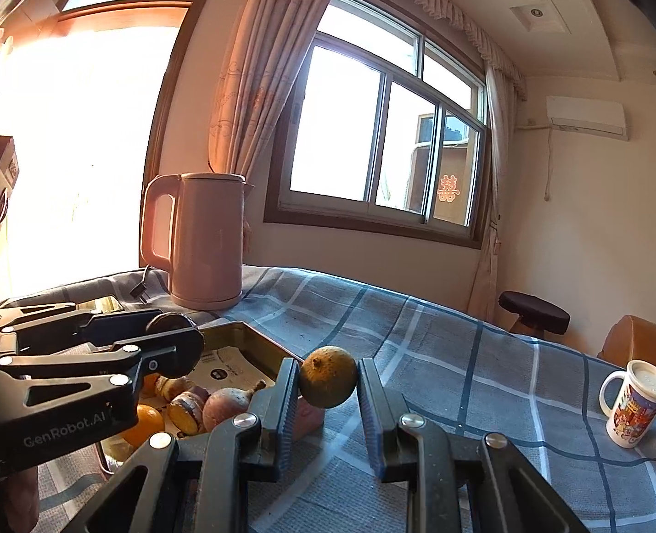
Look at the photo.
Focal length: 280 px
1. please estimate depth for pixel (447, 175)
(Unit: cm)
194.7 cm
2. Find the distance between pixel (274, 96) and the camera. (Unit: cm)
97.6 cm
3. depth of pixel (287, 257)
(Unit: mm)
1315 mm
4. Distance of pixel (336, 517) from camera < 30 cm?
yes
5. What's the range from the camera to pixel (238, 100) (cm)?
92.7 cm
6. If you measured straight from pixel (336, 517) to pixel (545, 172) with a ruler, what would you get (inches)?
107.5 in
